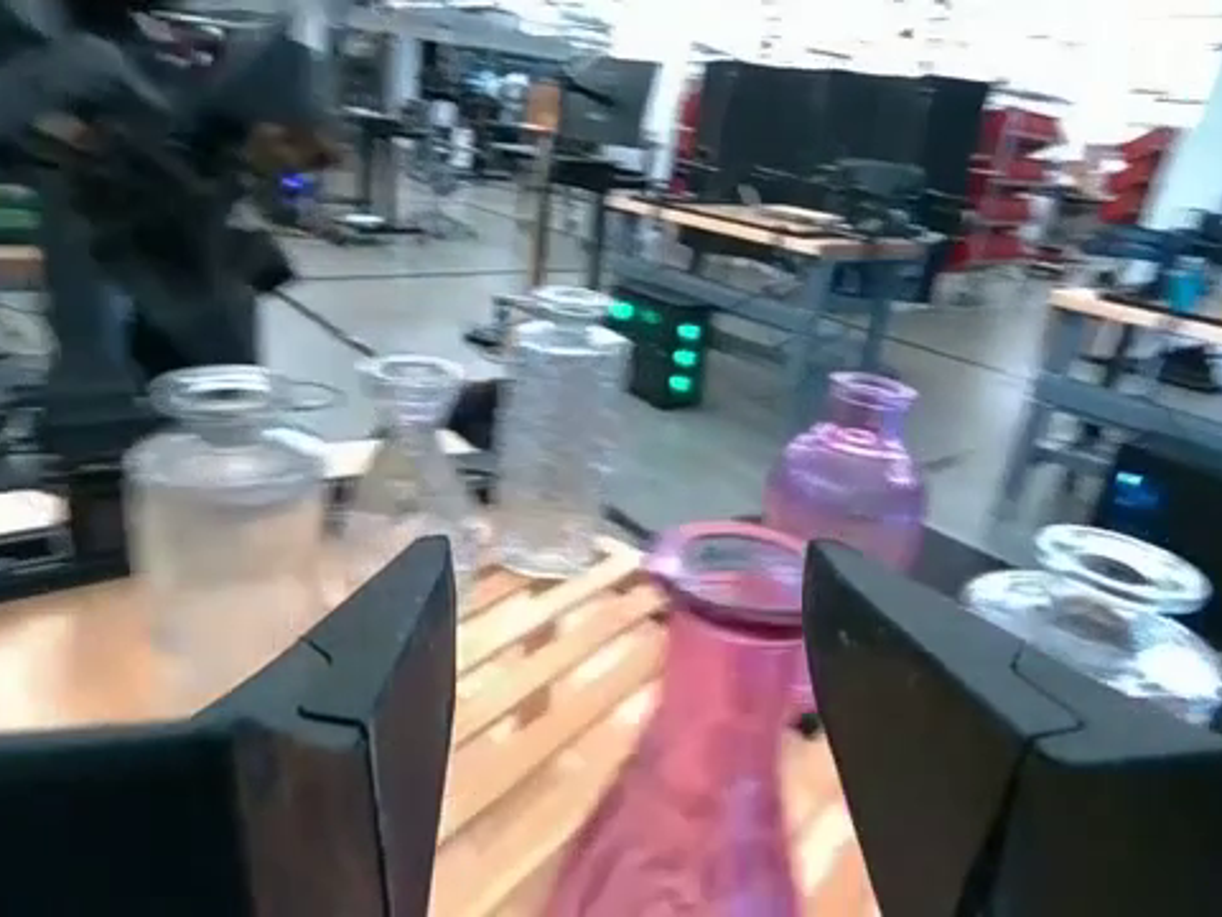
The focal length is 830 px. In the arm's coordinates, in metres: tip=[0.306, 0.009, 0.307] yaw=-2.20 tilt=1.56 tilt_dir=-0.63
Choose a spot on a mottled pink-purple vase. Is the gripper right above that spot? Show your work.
Mottled pink-purple vase: pixel (843, 482)
Spot straight below the gripper: below the picture
Gap right in the picture ~ 0.106 m
Gap up in the picture ~ 0.203 m
Picture right, in the arm's axes = (cos(yaw), sin(yaw)) = (cos(-2.20), sin(-2.20)) = (-0.589, -0.808)
Picture up, in the arm's axes = (-sin(yaw), cos(yaw)) = (0.808, -0.589)
Move = gap right * picture right + gap up * picture up = 0.106 * (-0.589, -0.808) + 0.203 * (0.808, -0.589) = (0.102, -0.205) m
Goal = tip + move = (0.306, 0.009) + (0.102, -0.205) = (0.408, -0.196) m
Distance to move = sqrt(0.102**2 + (-0.205)**2) = 0.229 m
Lined up (within 0.02 m)? 0.229 >= 0.02, so no
